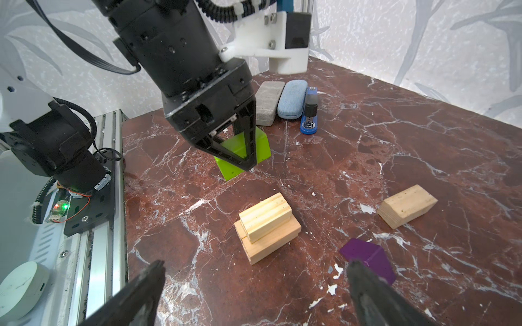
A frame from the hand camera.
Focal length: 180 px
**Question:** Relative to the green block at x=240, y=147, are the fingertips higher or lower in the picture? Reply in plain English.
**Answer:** The fingertips are lower in the picture.

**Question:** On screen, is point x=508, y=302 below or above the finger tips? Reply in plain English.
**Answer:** Point x=508, y=302 appears below the finger tips in the shot.

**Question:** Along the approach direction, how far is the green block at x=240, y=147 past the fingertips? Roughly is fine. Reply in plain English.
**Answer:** About 0.12 m along the axis.

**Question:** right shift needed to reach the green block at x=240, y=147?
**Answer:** Nope

